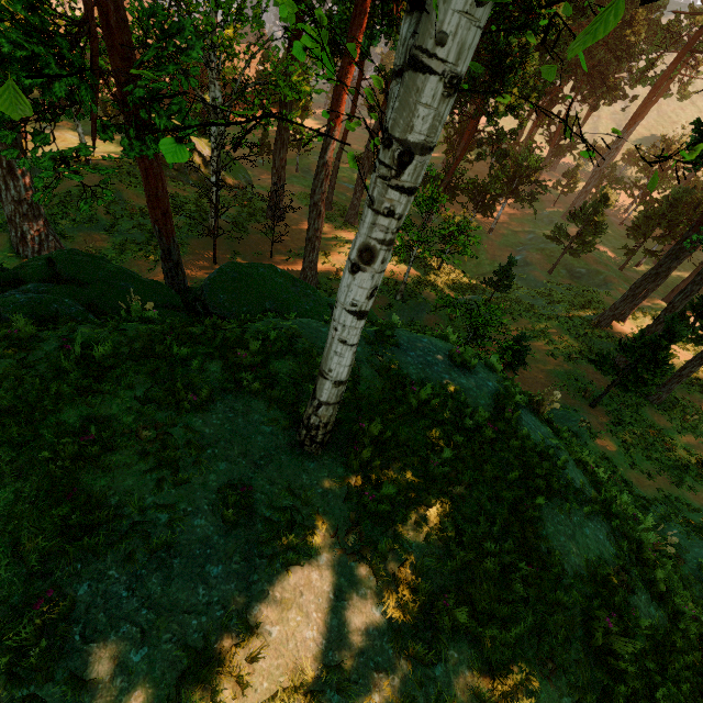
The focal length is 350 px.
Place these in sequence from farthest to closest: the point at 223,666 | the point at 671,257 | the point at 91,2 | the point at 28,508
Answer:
the point at 671,257 > the point at 91,2 > the point at 28,508 > the point at 223,666

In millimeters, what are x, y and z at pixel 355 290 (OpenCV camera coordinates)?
(39, -624, 3598)

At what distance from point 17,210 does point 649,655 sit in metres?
25.7

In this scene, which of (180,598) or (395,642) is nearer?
(180,598)

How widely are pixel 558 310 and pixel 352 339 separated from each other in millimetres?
29355

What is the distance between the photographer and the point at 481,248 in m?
39.8

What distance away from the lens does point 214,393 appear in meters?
5.77

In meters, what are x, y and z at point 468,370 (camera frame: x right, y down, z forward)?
(2.74, 0.45, 8.22)

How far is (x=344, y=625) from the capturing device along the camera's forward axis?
4.15 metres

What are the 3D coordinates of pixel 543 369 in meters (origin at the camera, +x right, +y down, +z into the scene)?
(11.89, 1.12, 21.81)

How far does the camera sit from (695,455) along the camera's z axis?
1859 centimetres

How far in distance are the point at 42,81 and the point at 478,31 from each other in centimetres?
629

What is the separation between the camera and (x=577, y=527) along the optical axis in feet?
21.1

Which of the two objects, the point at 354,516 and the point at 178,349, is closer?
the point at 354,516

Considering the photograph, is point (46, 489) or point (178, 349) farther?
point (178, 349)

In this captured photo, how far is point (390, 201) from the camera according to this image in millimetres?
2965

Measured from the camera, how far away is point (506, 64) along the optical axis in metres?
20.3

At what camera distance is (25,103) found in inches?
68.3

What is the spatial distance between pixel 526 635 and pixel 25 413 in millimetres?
7336

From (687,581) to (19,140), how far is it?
30.4 metres

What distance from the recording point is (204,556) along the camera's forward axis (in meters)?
4.10

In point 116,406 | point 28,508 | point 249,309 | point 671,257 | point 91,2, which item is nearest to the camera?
point 28,508

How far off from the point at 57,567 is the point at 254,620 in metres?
2.14
